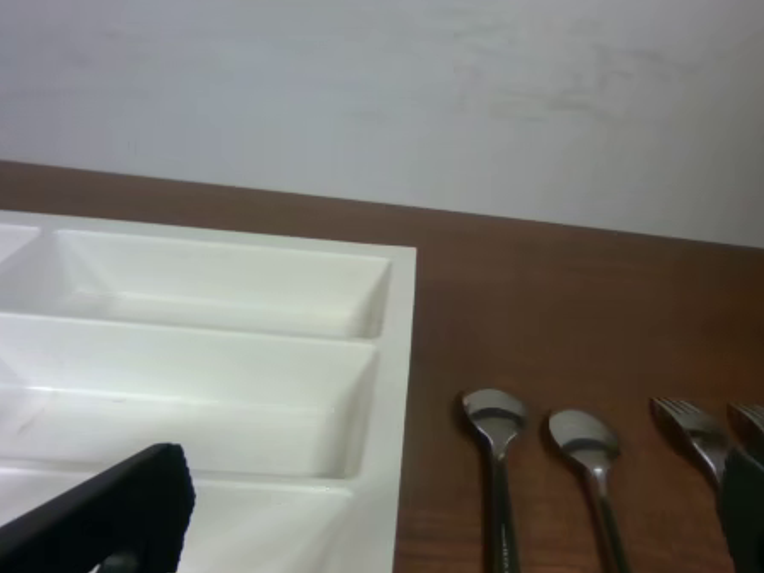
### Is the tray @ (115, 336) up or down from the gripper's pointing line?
down

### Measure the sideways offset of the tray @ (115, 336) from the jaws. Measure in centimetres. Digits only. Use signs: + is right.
-19.2

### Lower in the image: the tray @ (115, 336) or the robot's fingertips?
the robot's fingertips

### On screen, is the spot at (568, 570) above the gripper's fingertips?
no

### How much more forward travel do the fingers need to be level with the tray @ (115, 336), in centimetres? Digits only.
19.6

